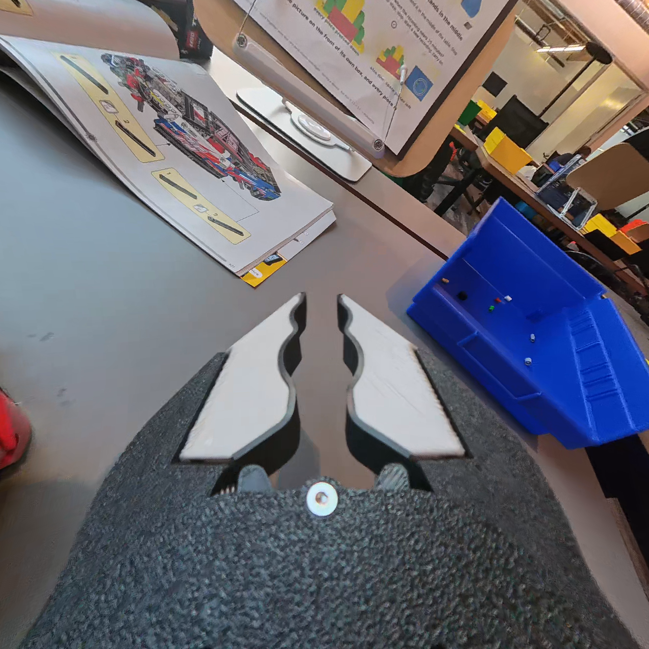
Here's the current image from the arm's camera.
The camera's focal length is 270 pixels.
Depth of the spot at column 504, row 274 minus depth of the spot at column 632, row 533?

About 17.5 centimeters.

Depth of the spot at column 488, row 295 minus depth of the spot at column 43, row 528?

About 34.0 centimeters.

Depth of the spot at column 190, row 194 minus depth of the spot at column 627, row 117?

About -434.7 centimeters.

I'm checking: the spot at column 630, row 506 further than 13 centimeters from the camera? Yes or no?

yes

